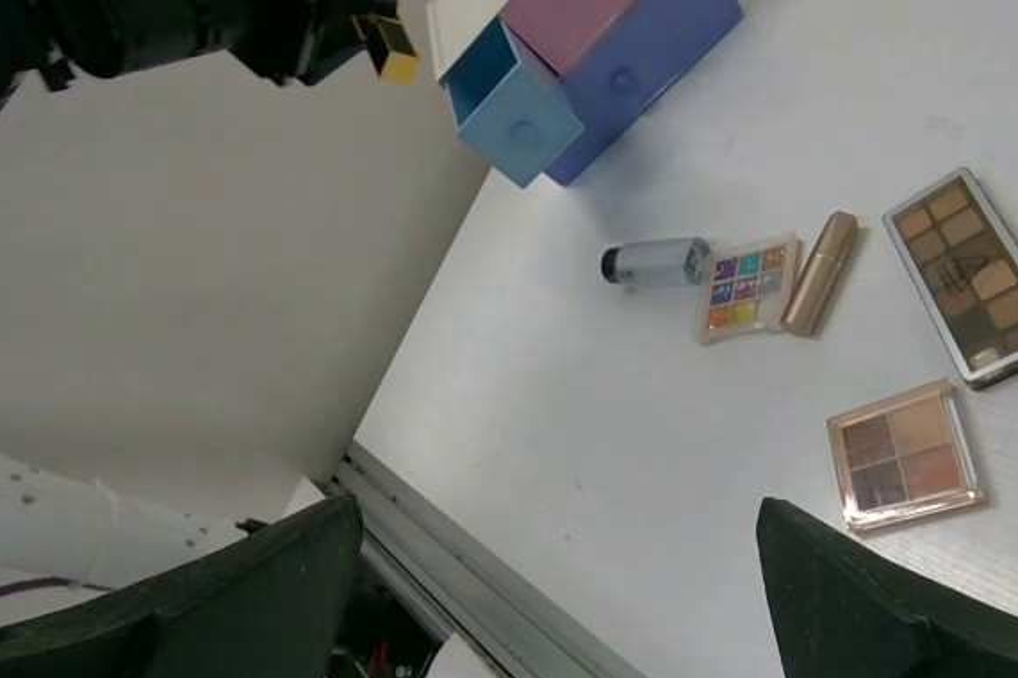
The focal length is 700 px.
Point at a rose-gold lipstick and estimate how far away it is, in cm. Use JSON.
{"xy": [819, 273], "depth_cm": 43.0}
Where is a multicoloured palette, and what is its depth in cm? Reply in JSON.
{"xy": [749, 288], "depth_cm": 47.9}
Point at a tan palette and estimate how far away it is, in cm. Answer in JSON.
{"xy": [904, 454], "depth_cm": 36.2}
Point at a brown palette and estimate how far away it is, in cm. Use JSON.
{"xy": [979, 277], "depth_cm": 36.9}
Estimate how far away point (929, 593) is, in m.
0.09
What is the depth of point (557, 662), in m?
0.49
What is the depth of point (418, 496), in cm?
68.8
